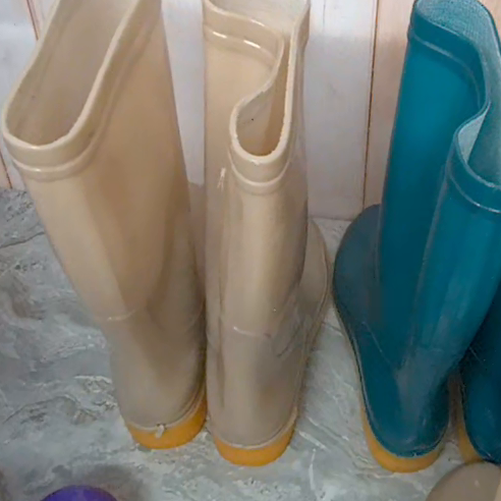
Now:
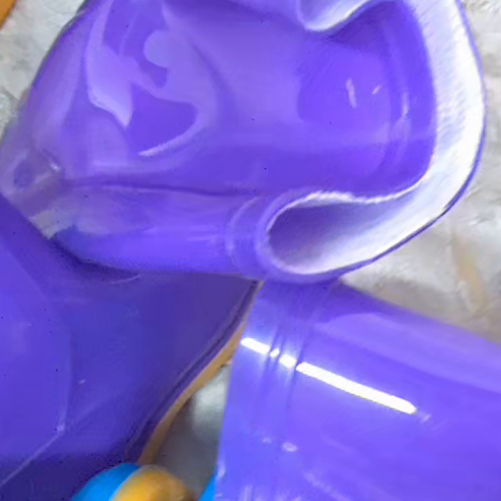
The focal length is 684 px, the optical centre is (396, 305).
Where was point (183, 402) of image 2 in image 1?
out of view
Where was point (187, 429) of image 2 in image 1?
out of view
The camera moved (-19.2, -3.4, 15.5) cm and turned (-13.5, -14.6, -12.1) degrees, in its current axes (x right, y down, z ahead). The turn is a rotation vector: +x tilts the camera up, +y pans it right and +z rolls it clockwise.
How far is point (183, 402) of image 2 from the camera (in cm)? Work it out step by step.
Match in image 1: out of view, so can't triangulate
Estimated depth ≈ 32.3 cm
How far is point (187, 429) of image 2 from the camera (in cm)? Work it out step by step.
Match in image 1: out of view, so can't triangulate
Estimated depth ≈ 32.1 cm
